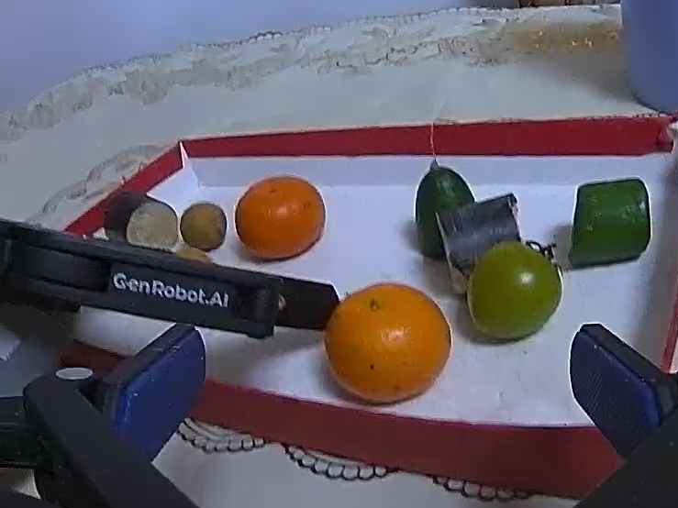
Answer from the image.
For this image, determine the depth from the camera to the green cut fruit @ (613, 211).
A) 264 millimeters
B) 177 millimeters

A

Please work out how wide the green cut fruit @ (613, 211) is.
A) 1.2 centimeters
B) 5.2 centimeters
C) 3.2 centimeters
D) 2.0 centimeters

C

